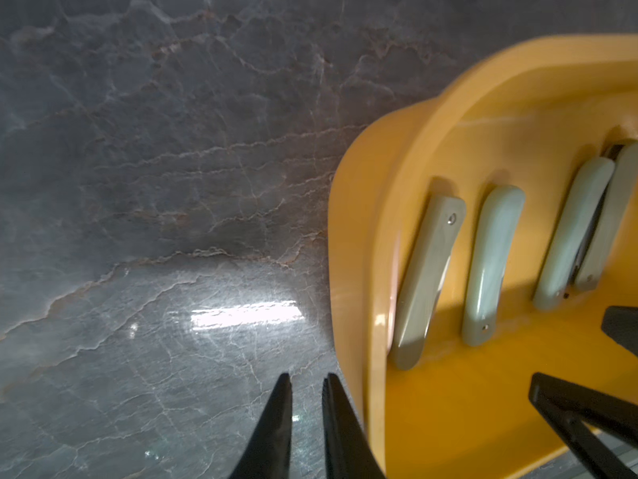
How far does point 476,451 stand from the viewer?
13.7cm

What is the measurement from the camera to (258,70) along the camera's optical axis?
10.2 cm

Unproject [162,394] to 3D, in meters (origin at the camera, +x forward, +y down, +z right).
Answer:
(0.128, 0.071, -0.077)

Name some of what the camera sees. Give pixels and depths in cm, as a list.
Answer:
- table (246, 317): 13.2 cm

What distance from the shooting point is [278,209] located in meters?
0.121

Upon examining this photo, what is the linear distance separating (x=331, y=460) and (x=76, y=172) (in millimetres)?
120

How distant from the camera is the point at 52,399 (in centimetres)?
11.1

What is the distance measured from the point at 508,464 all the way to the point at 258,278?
0.144 m

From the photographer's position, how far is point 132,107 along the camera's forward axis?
0.300ft

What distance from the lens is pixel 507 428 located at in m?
0.147

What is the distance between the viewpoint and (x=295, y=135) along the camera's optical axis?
0.375ft

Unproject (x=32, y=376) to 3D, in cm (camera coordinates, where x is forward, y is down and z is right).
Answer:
(10.5, 5.4, -12.0)

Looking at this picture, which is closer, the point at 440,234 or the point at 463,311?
the point at 440,234

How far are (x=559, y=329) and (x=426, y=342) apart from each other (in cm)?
10.7

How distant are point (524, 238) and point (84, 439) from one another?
0.268 meters

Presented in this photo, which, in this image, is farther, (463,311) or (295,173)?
(463,311)

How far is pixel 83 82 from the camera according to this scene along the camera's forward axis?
85 mm

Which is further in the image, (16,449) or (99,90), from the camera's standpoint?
(16,449)
